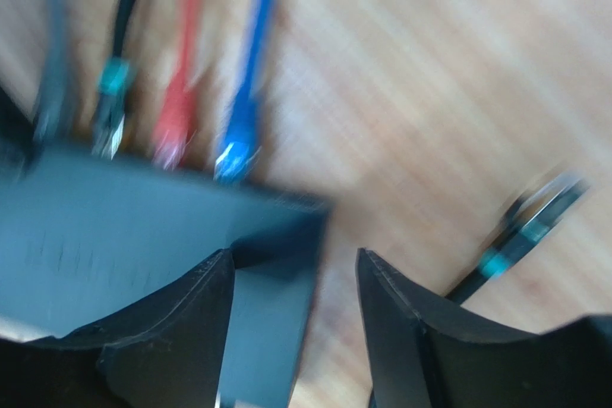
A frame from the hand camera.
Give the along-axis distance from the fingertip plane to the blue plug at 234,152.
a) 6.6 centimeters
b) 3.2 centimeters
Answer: b) 3.2 centimeters
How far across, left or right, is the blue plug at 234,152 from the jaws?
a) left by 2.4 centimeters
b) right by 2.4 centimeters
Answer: a) left by 2.4 centimeters
